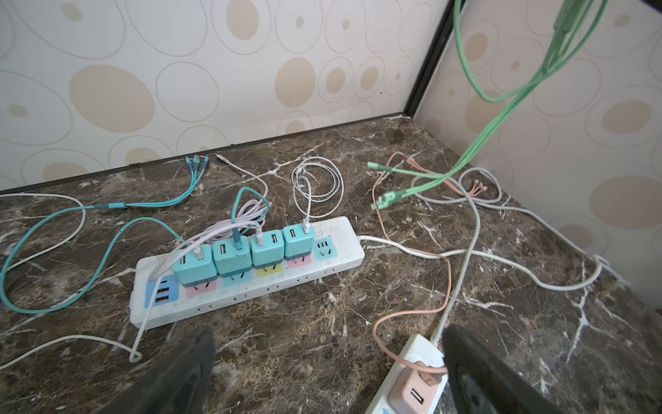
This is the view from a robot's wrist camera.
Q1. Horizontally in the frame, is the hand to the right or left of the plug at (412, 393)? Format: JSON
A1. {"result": "left"}

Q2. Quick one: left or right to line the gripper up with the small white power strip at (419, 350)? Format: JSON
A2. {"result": "right"}

